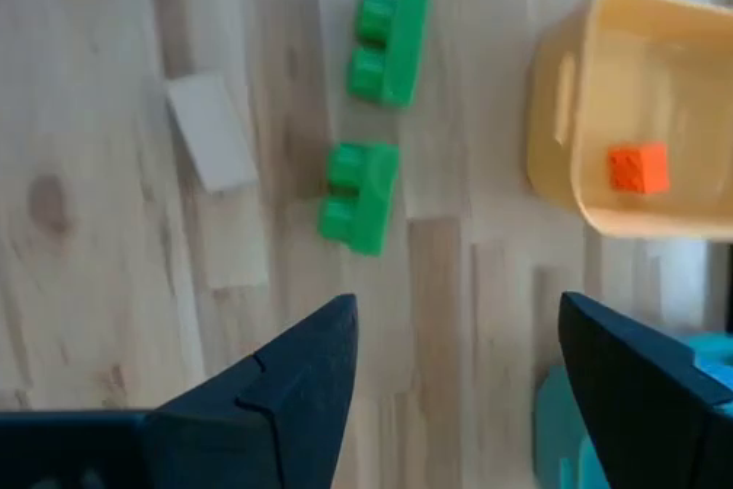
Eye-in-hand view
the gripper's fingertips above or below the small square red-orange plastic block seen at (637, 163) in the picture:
below
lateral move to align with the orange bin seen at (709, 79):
21.1 cm right
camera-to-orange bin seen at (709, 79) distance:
35.7 cm
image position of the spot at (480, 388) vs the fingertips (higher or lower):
lower
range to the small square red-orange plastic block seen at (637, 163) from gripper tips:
26.4 cm
